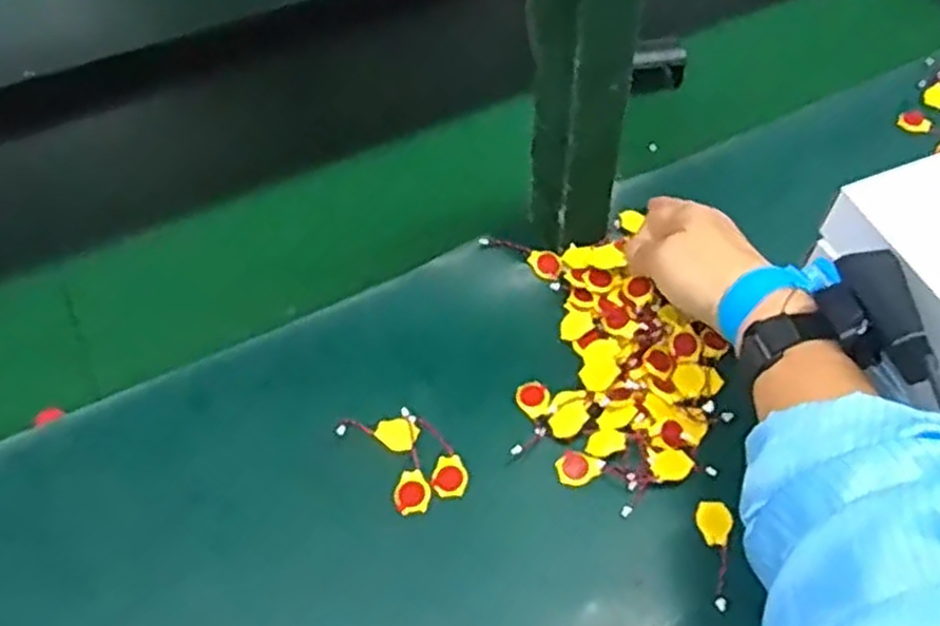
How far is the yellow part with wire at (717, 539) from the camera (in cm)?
44.7
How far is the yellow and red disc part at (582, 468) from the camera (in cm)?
47.4
